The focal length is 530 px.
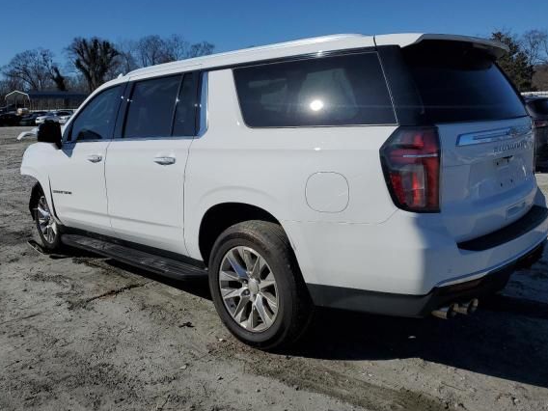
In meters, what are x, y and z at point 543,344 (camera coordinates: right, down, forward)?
(1.77, 0.92, 3.48)

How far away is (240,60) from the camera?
143 inches

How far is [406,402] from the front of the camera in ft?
9.42

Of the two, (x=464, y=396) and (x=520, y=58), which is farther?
(x=520, y=58)

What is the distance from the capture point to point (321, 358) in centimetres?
340

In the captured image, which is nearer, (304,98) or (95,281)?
(304,98)

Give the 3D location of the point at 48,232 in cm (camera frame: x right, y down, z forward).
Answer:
(-252, 30, 586)

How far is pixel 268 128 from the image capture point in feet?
10.8

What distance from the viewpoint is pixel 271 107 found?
11.0 feet

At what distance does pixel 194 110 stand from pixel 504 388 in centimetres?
270

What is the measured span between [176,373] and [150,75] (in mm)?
2440

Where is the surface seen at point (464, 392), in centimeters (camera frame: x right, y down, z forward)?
(107, 105, 297)

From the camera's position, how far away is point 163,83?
4234 millimetres

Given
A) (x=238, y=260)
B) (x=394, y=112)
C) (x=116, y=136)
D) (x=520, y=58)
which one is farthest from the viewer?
(x=520, y=58)

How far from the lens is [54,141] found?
5.20 meters

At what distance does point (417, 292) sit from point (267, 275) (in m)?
1.00

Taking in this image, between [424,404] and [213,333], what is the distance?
1.58 metres

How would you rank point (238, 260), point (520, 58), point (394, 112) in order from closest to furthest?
1. point (394, 112)
2. point (238, 260)
3. point (520, 58)

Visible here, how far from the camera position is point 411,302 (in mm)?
2788

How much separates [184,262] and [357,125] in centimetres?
184

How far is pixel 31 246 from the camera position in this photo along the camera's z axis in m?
6.39

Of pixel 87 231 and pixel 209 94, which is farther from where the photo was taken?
pixel 87 231

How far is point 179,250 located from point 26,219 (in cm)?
518
